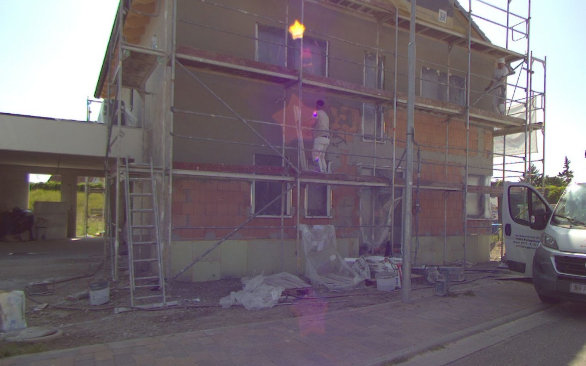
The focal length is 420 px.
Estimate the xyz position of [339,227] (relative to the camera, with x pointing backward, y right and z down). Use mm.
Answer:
(-10571, 1185, 1071)

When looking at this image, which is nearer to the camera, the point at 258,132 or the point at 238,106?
the point at 258,132

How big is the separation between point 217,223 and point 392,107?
4888mm

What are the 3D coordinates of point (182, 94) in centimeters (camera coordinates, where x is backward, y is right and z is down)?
(-888, -222, -173)

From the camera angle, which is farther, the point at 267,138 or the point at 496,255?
the point at 496,255

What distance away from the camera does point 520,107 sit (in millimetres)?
13561

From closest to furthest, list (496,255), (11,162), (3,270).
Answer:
(3,270), (496,255), (11,162)

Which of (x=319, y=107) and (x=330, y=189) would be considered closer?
(x=319, y=107)

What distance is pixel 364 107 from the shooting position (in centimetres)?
1118

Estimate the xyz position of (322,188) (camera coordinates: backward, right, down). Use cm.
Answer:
(-1052, 74, 13)

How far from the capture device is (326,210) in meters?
10.4

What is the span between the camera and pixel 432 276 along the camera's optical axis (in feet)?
27.5

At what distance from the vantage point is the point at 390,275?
25.4ft

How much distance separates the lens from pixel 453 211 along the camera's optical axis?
12.5 m

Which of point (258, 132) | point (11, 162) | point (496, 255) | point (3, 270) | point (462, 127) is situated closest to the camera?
point (258, 132)

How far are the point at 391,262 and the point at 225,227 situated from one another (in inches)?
141

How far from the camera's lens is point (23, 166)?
1600 cm

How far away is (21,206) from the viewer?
1487cm

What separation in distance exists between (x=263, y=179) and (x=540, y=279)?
235 inches

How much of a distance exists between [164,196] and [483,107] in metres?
8.83

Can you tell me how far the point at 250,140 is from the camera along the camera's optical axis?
8.46m

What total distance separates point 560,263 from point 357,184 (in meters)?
5.55

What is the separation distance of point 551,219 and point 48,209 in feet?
50.8
